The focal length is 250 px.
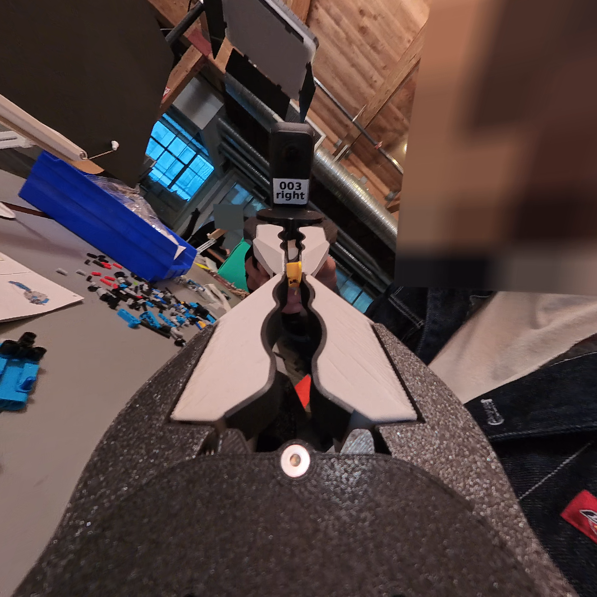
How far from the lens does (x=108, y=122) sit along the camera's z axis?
16.06 inches

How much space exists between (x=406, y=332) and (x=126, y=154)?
0.575 metres

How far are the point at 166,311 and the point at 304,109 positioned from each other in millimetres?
704

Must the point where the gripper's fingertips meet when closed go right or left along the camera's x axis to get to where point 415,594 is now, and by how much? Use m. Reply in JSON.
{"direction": "right", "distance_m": 0.017}

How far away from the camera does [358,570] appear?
39mm

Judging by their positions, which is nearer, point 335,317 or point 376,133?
point 335,317

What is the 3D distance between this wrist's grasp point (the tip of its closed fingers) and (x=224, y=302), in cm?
72.1

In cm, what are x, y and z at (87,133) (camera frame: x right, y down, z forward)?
(-32.0, -25.0, 38.0)

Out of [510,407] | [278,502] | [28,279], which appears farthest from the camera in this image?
[28,279]

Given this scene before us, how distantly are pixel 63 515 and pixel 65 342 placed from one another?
0.519 feet

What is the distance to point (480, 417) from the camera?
0.213m

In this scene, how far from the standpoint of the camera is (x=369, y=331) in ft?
0.301

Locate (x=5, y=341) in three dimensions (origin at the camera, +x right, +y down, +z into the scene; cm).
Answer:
(-20.2, 3.0, 17.3)

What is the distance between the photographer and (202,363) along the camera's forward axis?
7.8 cm

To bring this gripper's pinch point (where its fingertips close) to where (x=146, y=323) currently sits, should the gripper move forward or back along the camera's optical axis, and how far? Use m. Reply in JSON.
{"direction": "forward", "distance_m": 0.209}

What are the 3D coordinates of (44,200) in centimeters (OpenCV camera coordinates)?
(-47.1, -18.2, 46.5)

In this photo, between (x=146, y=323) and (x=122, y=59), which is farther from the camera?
(x=122, y=59)

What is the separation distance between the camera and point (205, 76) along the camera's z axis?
4.556 meters

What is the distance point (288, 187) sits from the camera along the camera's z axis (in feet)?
0.897

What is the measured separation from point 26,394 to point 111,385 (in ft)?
0.213

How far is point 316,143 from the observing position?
340.8cm

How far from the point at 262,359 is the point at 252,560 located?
4.6 centimetres

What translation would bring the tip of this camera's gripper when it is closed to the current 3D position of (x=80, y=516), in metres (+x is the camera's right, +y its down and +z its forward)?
(-0.041, 0.055, -0.106)

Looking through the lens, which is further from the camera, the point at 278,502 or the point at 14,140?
the point at 14,140

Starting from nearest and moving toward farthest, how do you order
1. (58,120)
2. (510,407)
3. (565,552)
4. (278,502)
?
(278,502), (565,552), (510,407), (58,120)

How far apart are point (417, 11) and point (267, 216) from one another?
10.562 ft

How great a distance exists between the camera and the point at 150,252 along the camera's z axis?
508 mm
